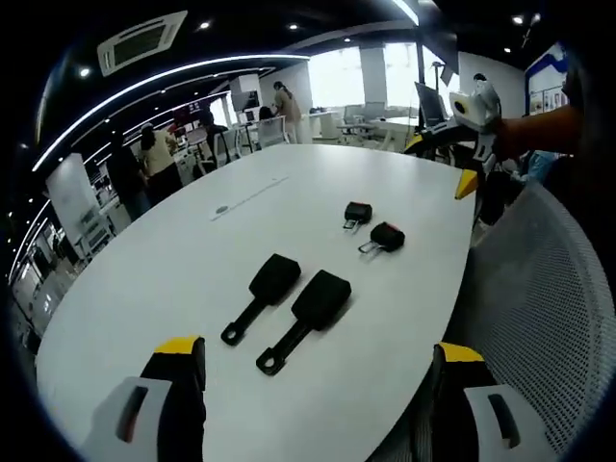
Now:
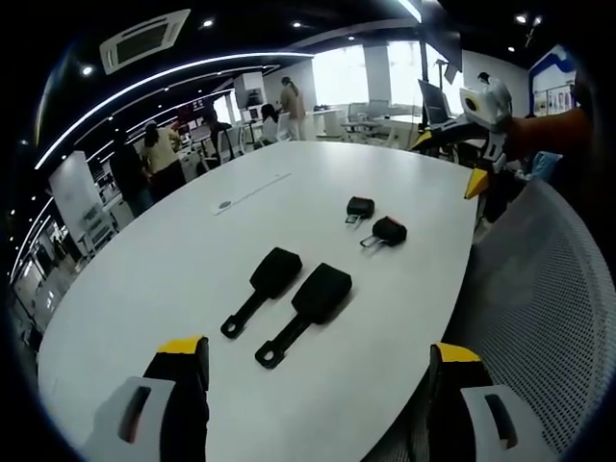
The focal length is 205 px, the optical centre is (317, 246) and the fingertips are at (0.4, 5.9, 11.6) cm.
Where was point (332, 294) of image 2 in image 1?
[331, 301]
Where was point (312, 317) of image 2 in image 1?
[312, 323]
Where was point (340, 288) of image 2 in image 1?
[339, 295]
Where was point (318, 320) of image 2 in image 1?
[317, 326]
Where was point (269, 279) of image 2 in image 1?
[269, 286]
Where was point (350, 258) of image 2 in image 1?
[349, 264]
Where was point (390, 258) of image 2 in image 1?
[388, 263]
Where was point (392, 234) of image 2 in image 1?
[390, 239]
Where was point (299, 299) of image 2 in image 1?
[299, 306]
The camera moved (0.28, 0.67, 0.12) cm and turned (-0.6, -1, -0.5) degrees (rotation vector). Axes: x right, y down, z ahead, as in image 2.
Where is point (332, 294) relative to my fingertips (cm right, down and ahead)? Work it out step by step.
In image 1: (331, 301)
Lens distortion: small
Without the rotation = (331, 301) rotated by (0.6, 1, 0.5) degrees = (334, 299)
Parallax in y = 299 − 294 = 5 px, too small to triangulate
Depth ≈ 24.4 cm
Right of the camera ≈ 1.8 cm
Down from the camera ≈ 5.9 cm
Offset = (right, down, depth) − fingertips = (1.8, 5.9, 24.4) − (0.4, 5.9, 11.6) = (1.4, 0.0, 12.8) cm
Would closing now pinch that exact spot? no
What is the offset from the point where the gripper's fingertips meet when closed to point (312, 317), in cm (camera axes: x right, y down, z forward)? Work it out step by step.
In image 1: (312, 323)
Lens distortion: small
Without the rotation = (312, 323) rotated by (0.6, 1, 0.5) degrees = (315, 321)
Parallax in y = 321 − 317 = 4 px, too small to triangulate
Depth ≈ 24.0 cm
Right of the camera ≈ -0.7 cm
Down from the camera ≈ 8.7 cm
Offset = (right, down, depth) − fingertips = (-0.7, 8.7, 24.0) − (0.4, 5.9, 11.6) = (-1.1, 2.8, 12.4) cm
Would closing now pinch that exact spot? no
